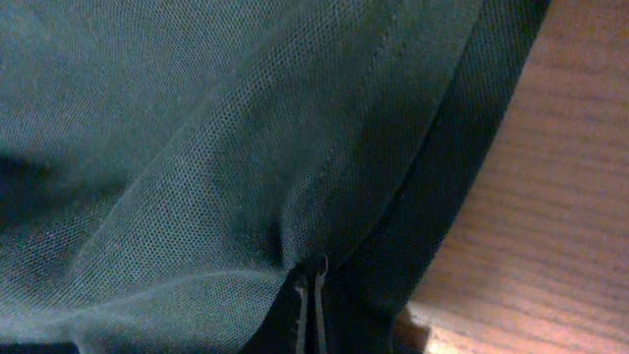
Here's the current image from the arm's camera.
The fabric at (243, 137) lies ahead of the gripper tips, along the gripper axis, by 0.014 m.
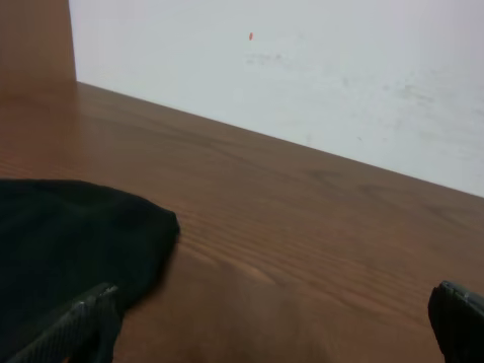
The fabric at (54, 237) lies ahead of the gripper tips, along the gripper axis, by 0.138 m.
